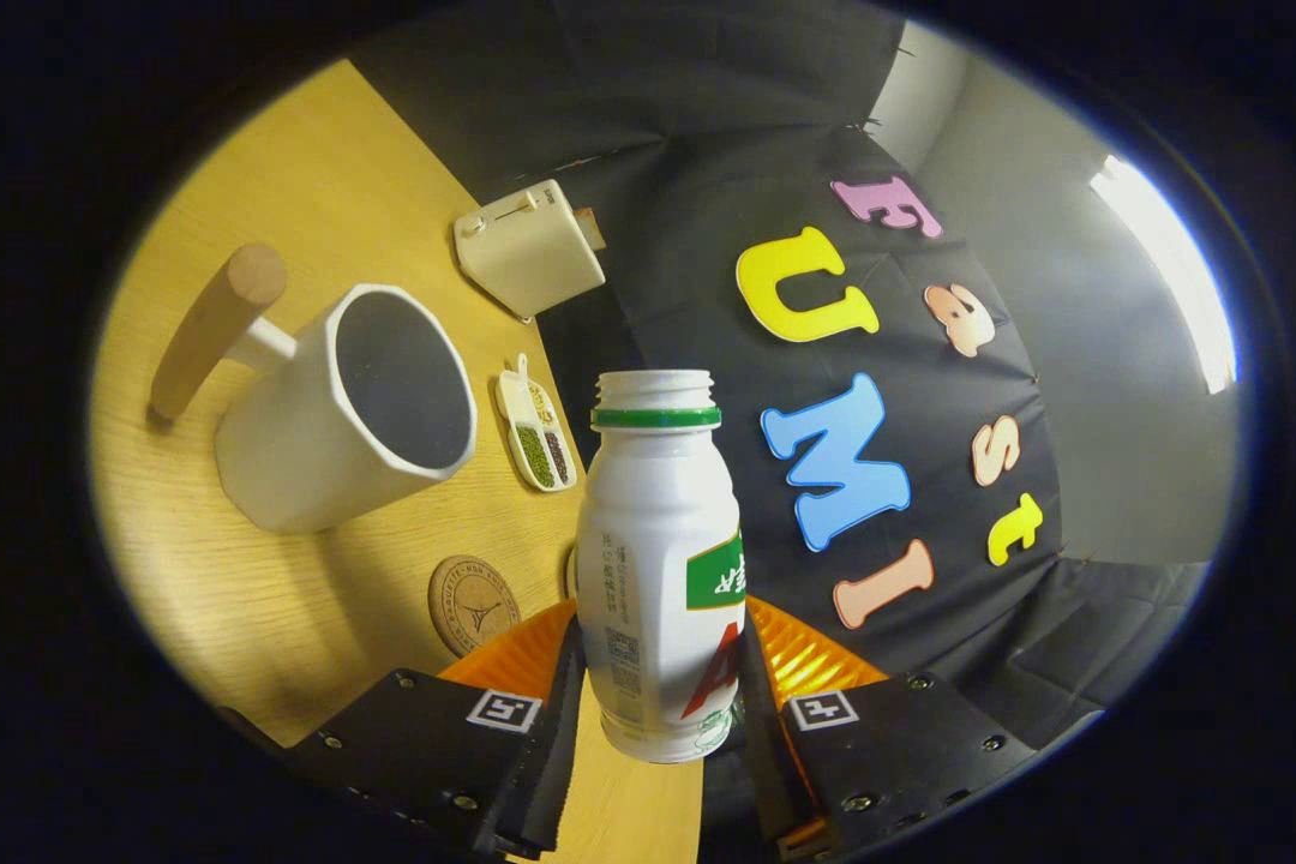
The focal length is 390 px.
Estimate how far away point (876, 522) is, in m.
0.733
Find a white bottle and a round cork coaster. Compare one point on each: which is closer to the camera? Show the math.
White bottle: at (661, 547), depth ≈ 9.5 cm
Round cork coaster: at (474, 610), depth ≈ 22.3 cm
Compare the depths: 9.5 < 22.3
Closer: white bottle
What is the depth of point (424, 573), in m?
0.198
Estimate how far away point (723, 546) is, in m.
0.101
